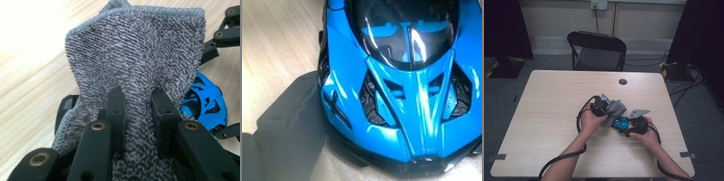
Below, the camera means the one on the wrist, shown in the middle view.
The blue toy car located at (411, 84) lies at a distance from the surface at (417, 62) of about 0.8cm.
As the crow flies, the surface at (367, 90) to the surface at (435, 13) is 3.9cm.
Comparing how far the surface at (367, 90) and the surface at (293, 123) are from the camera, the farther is the surface at (367, 90).
